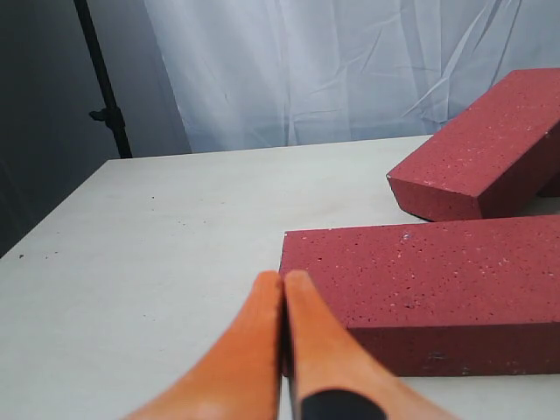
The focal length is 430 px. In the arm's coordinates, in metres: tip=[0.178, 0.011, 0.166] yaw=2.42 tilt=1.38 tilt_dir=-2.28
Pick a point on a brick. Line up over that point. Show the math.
Brick: at (481, 168)
Spot straight below the gripper: below the image
Gap right in the image ≈ 0.181 m
Gap up in the image ≈ 0.278 m
Image right, in the arm's axes = (cos(yaw), sin(yaw)) = (cos(2.42), sin(2.42)) = (-0.751, 0.661)
Image up, in the arm's axes = (-sin(yaw), cos(yaw)) = (-0.661, -0.751)
Move = gap right × image right + gap up × image up = 0.181 × (-0.751, 0.661) + 0.278 × (-0.661, -0.751) = (-0.320, -0.089) m
New position = tip + move = (0.178, 0.011) + (-0.320, -0.089) = (-0.142, -0.078) m
Length of the move = √((-0.320)² + (-0.089)²) = 0.332 m
Lined up already (within 0.02 m)? 0.332 ≥ 0.02, so no
